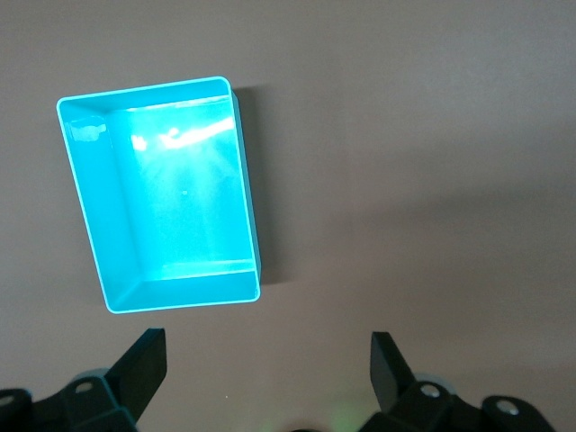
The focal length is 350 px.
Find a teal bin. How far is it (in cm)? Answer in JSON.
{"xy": [157, 155], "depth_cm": 57.9}
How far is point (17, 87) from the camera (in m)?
0.56
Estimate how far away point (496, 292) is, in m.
0.61
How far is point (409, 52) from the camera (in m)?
0.53
